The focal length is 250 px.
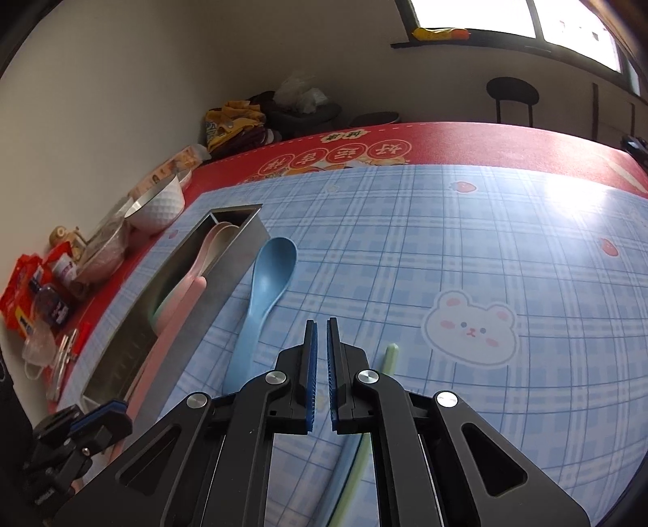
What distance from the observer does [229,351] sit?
0.608 ft

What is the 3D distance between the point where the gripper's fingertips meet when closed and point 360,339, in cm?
4.1

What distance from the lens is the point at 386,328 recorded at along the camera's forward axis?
0.158 metres

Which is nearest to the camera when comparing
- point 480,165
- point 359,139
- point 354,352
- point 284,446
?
point 354,352

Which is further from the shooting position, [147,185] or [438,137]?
[147,185]

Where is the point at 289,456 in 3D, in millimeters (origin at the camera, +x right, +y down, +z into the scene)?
(-18, 110, 117)

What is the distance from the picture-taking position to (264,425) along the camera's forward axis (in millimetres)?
58

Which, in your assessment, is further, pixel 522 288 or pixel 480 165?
pixel 480 165

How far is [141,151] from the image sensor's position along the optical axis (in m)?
0.655

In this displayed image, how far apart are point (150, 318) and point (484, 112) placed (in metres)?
1.304

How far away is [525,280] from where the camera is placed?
0.455 ft

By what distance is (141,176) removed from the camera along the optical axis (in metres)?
0.680

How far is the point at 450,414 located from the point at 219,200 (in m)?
0.453

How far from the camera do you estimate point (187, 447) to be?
0.045m

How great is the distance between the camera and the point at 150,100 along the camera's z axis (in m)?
0.620

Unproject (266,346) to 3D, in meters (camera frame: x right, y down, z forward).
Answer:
(-0.039, 0.058, 0.178)

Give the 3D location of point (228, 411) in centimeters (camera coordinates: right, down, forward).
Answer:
(-2.8, 4.4, 6.6)

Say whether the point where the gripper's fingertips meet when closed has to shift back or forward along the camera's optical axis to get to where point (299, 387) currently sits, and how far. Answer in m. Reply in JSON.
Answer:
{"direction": "back", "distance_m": 0.054}

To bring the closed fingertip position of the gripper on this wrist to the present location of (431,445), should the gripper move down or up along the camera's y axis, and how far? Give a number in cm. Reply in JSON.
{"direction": "down", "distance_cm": 1.7}

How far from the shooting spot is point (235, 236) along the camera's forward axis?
22.1cm

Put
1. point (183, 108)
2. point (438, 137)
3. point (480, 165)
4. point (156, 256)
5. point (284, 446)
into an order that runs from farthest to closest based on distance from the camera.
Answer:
point (183, 108), point (156, 256), point (438, 137), point (480, 165), point (284, 446)

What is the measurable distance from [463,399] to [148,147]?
1042mm

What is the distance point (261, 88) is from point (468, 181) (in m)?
1.295

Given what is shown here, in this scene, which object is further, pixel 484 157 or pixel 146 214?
pixel 146 214

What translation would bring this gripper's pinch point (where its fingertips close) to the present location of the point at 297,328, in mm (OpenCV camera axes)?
(-18, 7, 52)

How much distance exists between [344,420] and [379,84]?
123.2 centimetres

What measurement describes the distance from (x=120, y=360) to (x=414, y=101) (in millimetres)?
1272
